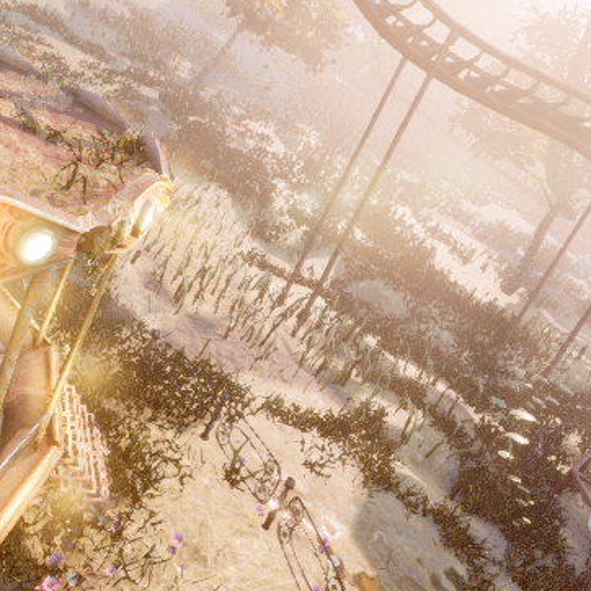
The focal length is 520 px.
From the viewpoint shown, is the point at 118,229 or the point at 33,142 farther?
the point at 33,142

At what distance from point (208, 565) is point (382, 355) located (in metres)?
11.1

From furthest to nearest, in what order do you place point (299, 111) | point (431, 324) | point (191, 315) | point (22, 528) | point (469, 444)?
point (299, 111)
point (431, 324)
point (469, 444)
point (191, 315)
point (22, 528)

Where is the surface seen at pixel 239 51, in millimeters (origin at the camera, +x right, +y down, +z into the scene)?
(-5922, -25942, 51827)

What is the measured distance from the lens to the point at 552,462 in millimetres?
17432

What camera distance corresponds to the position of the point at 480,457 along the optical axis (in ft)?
51.9

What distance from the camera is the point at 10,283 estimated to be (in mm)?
10849

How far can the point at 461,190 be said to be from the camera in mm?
58303

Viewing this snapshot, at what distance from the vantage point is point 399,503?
38.9ft

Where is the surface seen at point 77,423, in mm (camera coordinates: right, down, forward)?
(-3215, 1837, 7698)

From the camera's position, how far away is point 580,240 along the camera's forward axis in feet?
210

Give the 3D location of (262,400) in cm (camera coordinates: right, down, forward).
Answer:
(-86, 236, 1277)

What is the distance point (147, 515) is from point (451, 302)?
18.8m

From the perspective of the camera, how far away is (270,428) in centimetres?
1178

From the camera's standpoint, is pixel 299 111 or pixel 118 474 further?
pixel 299 111

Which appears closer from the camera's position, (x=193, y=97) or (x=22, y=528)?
(x=22, y=528)

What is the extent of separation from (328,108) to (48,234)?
171ft

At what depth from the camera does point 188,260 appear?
595 inches

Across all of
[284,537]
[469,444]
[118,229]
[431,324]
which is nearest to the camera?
[118,229]

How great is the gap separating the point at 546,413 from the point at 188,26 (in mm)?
45566

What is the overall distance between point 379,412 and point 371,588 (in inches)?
195

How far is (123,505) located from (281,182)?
79.6 feet

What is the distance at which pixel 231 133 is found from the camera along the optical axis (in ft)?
107
